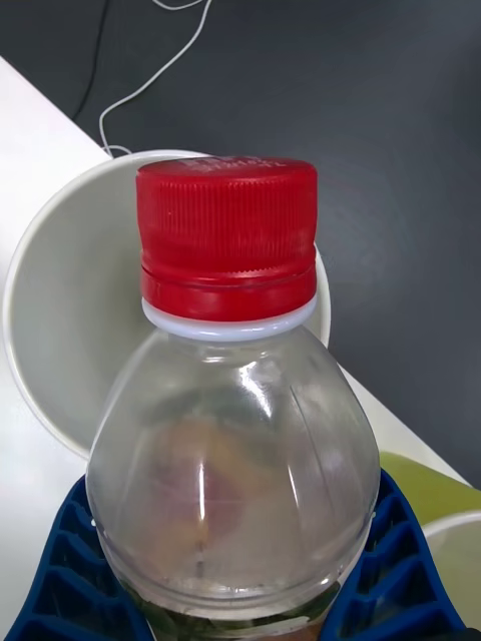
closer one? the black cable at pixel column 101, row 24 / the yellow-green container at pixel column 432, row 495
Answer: The yellow-green container, by the look of it.
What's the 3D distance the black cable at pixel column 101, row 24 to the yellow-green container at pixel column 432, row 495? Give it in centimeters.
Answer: I get 163.7 cm.
